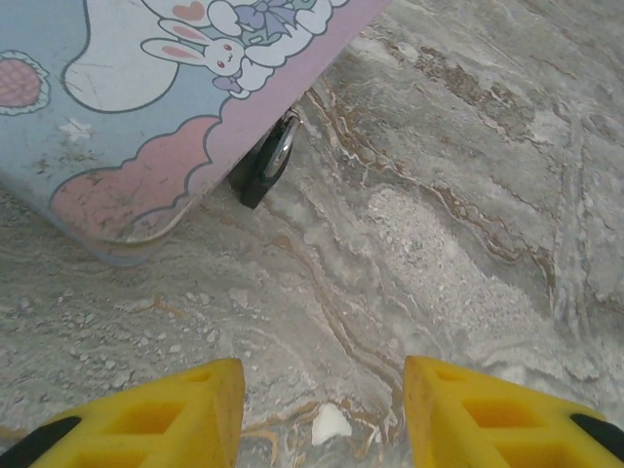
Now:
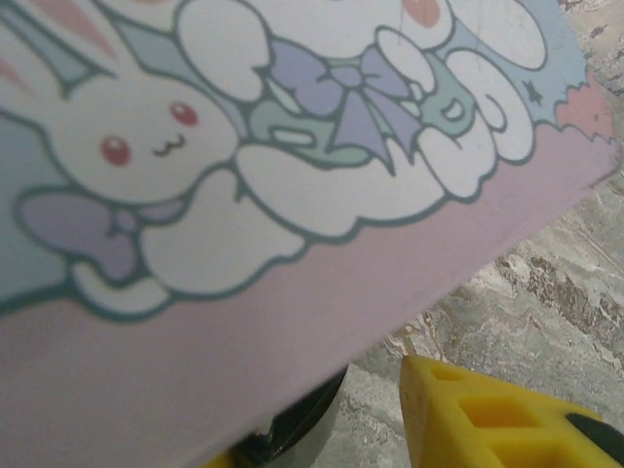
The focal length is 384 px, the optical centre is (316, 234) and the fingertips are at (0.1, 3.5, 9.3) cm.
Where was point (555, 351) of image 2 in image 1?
[436, 110]
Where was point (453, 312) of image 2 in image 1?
[343, 69]
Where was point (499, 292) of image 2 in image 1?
[386, 64]
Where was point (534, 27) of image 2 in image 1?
out of view
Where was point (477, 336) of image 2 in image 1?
[362, 86]
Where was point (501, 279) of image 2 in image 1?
[389, 56]
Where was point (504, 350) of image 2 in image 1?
[386, 99]
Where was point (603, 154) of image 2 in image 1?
out of view
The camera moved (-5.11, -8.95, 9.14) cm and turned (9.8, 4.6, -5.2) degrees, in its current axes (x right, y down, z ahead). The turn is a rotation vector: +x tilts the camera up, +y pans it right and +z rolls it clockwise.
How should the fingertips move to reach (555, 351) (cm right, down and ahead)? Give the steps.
In image 1: (436, 110)
Lens distortion: small
Corrected for the turn = (436, 110) rotated by (-9.8, -4.6, 5.2) degrees = (406, 190)
Shift in y = 190 - 351 = -161 px
Pixels from centre = 190 - 234 = -44 px
Depth = (focal length * move down - pixels from centre * move ahead) / shift = (384 * (-8.95) - (-44) * 9.14) / (-161) = (-3436.8 - (-402.16)) / (-161) = -3034.64 / (-161) = 18.8 cm
Right of the camera = (x - centre x) * depth / focal length = (555 - 316) * 18.8 / 384 = 11.7 cm
Down from the camera = (y - centre y) * depth / focal length = (351 - 234) * 18.8 / 384 = 5.7 cm
Offset = (right, down, depth) - fingertips = (11.7, 5.7, 18.8) - (0.1, 3.5, 9.3) = (11.6, 2.2, 9.5) cm
Between the fingers? no
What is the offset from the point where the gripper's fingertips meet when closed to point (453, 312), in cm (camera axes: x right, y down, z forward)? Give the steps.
In image 1: (343, 69)
Lens distortion: small
Corrected for the turn = (343, 69) rotated by (-9.8, -4.6, 5.2) degrees = (323, 144)
Shift in y = 144 - 312 = -168 px
Pixels from centre = 144 - 234 = -90 px
Depth = (focal length * move down - pixels from centre * move ahead) / shift = (384 * (-8.95) - (-90) * 9.14) / (-168) = (-3436.8 - (-822.6)) / (-168) = -2614.2 / (-168) = 15.6 cm
Right of the camera = (x - centre x) * depth / focal length = (453 - 316) * 15.6 / 384 = 5.6 cm
Down from the camera = (y - centre y) * depth / focal length = (312 - 234) * 15.6 / 384 = 3.2 cm
Offset = (right, down, depth) - fingertips = (5.6, 3.2, 15.6) - (0.1, 3.5, 9.3) = (5.5, -0.3, 6.3) cm
Between the fingers? no
